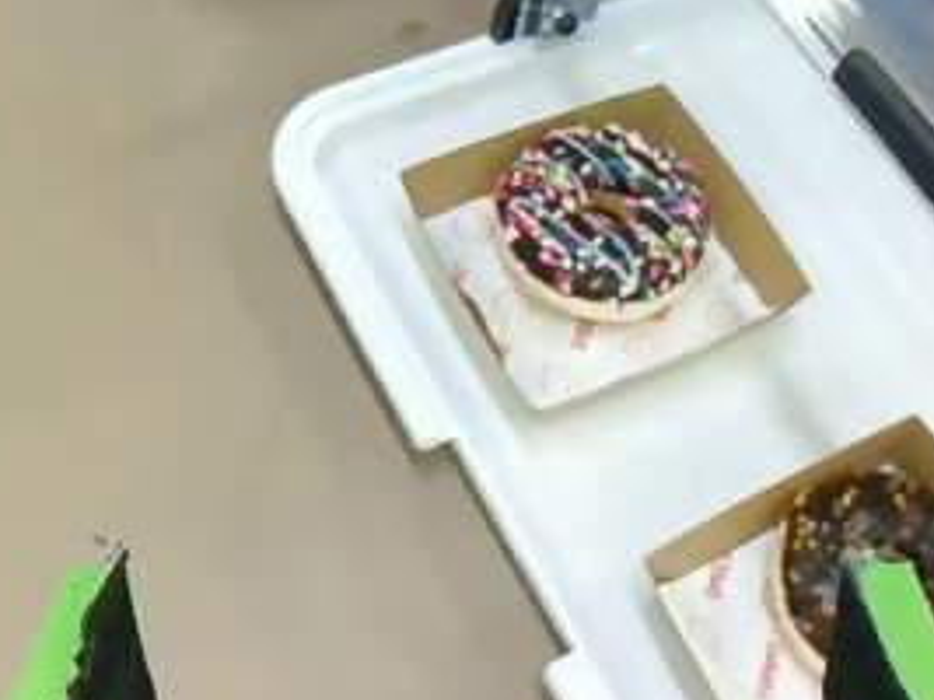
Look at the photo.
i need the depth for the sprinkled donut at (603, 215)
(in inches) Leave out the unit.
21.2
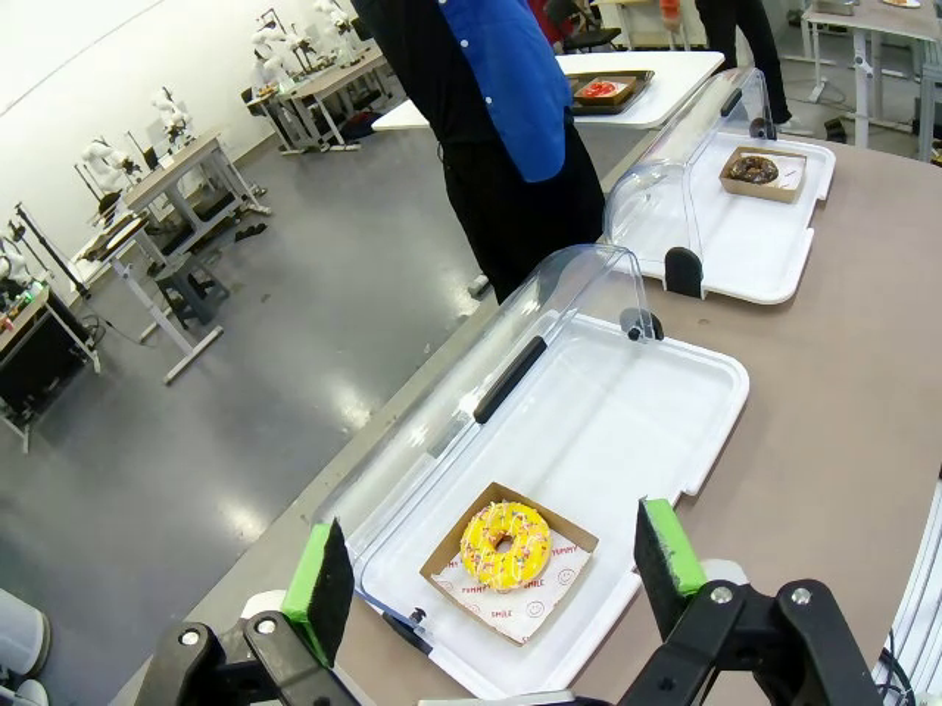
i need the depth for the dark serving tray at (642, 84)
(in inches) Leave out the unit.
49.7
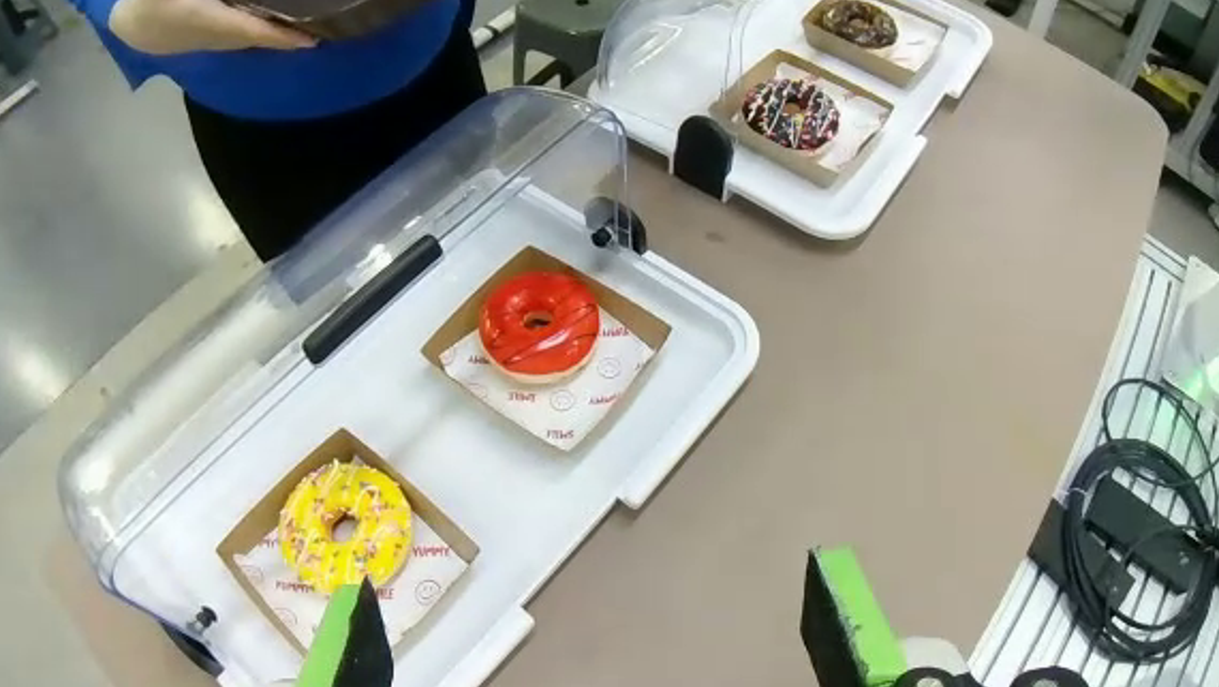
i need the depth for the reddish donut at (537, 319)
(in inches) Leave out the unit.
22.8
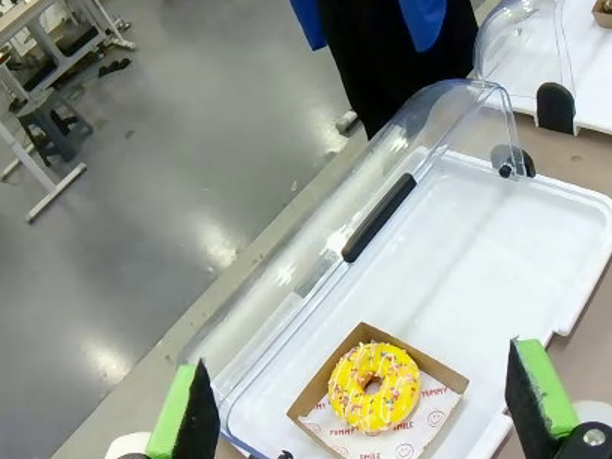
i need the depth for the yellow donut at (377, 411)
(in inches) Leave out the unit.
19.6
